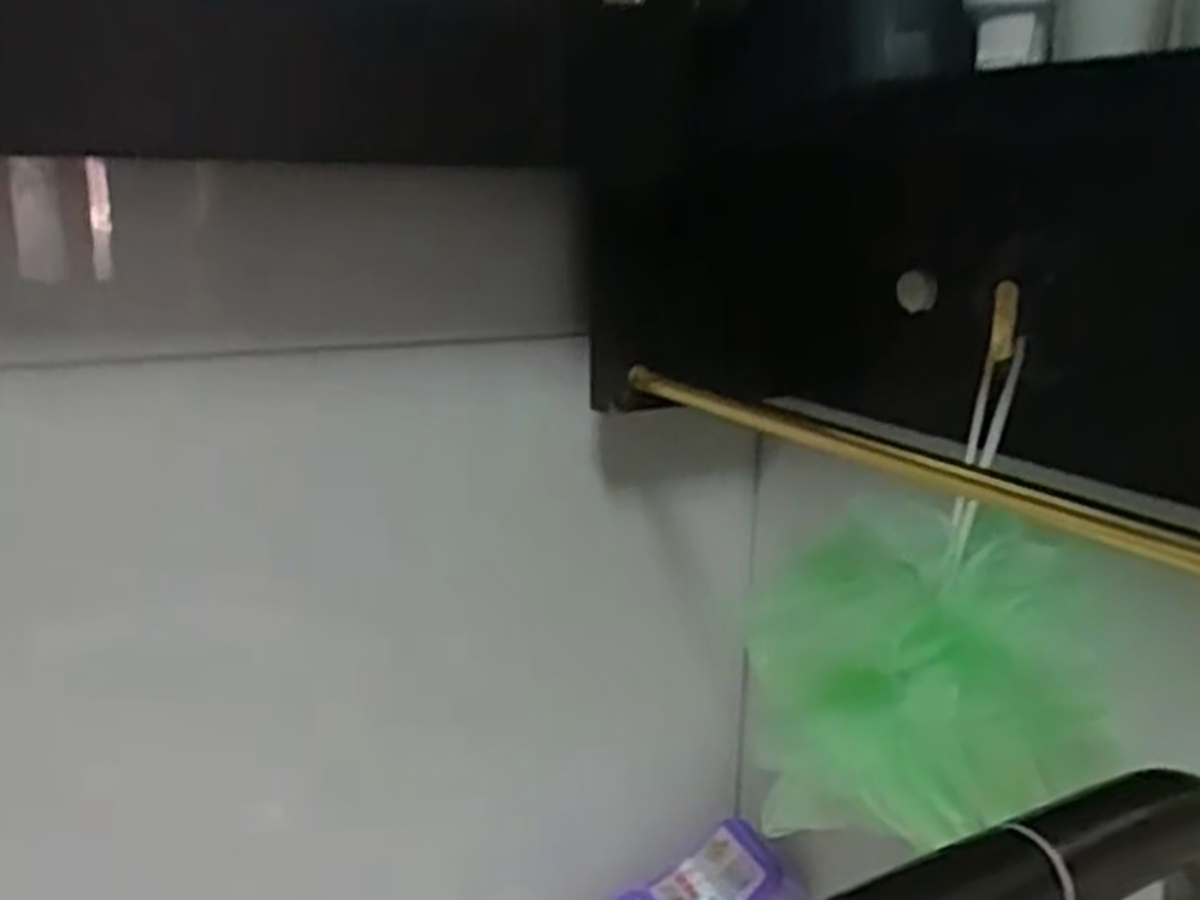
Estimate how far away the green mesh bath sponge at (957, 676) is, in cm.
37.7
